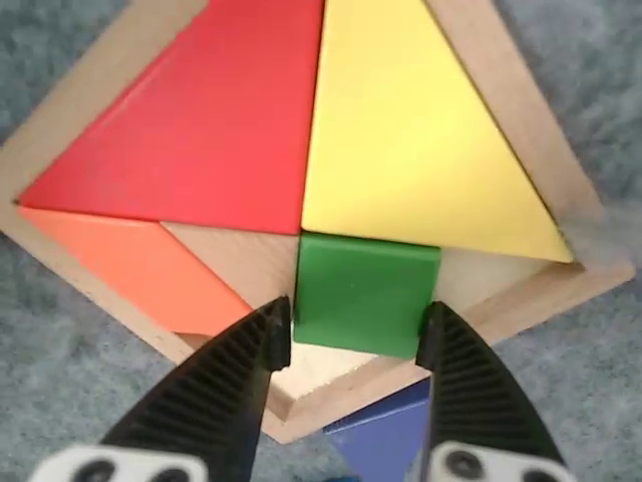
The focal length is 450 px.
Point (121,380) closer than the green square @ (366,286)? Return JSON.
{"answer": false}

